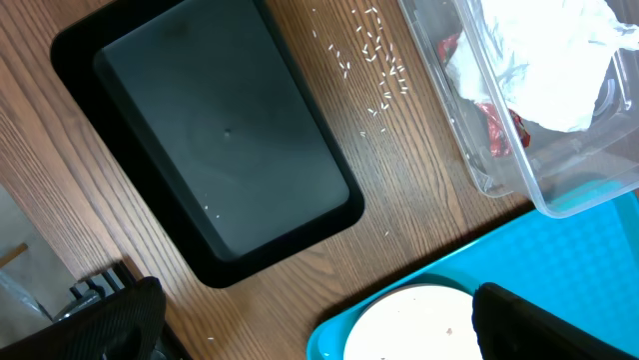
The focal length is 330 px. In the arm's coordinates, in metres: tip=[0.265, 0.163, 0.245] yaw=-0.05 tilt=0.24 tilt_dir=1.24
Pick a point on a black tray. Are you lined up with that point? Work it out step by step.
Black tray: pixel (294, 178)
Spot straight below the gripper: (304, 160)
Offset right in the picture ≈ -0.011 m
Offset up in the picture ≈ -0.019 m
Picture right, in the arm's axes = (cos(yaw), sin(yaw)) = (cos(-0.05), sin(-0.05)) = (0.999, -0.050)
Picture up, in the arm's axes = (-sin(yaw), cos(yaw)) = (0.050, 0.999)
Move = offset right × picture right + offset up × picture up = -0.011 × (0.999, -0.050) + (-0.019) × (0.050, 0.999) = (-0.012, -0.018) m
New position = tip + move = (0.265, 0.163) + (-0.012, -0.018) = (0.253, 0.145) m
Distance to move = √((-0.012)² + (-0.018)²) = 0.022 m
Lined up (within 0.02 m)? 0.022 ≥ 0.02, so no
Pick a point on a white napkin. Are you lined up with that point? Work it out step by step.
White napkin: pixel (551, 39)
Spot straight below the gripper: (304, 160)
Offset right in the picture ≈ 0.210 m
Offset up in the picture ≈ 0.114 m
Picture right, in the arm's axes = (cos(yaw), sin(yaw)) = (cos(-0.05), sin(-0.05)) = (0.999, -0.050)
Picture up, in the arm's axes = (-sin(yaw), cos(yaw)) = (0.050, 0.999)
Move = offset right × picture right + offset up × picture up = 0.210 × (0.999, -0.050) + 0.114 × (0.050, 0.999) = (0.215, 0.103) m
New position = tip + move = (0.265, 0.163) + (0.215, 0.103) = (0.480, 0.266) m
Distance to move = √(0.215² + 0.103²) = 0.238 m
Lined up (within 0.02 m)? 0.238 ≥ 0.02, so no
